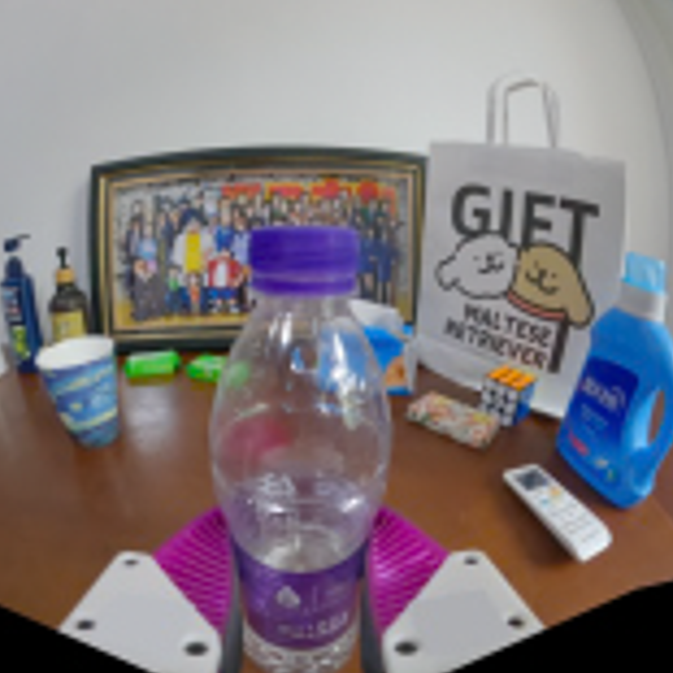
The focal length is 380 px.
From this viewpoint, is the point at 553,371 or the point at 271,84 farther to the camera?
the point at 271,84

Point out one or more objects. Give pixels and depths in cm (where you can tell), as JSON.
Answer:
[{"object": "upright water bottle", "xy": [306, 458]}, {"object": "blue cup", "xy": [84, 388], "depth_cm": 31.1}]

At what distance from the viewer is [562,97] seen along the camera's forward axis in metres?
0.69

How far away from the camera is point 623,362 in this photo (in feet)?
0.92

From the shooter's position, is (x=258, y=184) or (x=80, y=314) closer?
(x=80, y=314)

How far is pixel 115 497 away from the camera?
281 millimetres

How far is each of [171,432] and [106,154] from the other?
21.65 inches

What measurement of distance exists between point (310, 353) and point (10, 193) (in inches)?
33.31

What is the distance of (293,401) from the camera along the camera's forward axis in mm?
90

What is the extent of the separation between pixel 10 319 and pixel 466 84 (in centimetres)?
100.8

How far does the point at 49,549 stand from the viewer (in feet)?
0.66

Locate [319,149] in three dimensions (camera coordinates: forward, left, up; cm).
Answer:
(57.5, 2.3, 30.9)

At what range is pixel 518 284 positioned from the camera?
0.45m

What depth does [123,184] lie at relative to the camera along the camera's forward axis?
21.53 inches

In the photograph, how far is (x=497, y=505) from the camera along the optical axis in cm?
29.8

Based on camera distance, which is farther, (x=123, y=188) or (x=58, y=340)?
(x=123, y=188)

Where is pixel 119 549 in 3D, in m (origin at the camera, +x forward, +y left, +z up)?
(0.226, 0.167, -0.167)

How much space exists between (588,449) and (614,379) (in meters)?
0.08
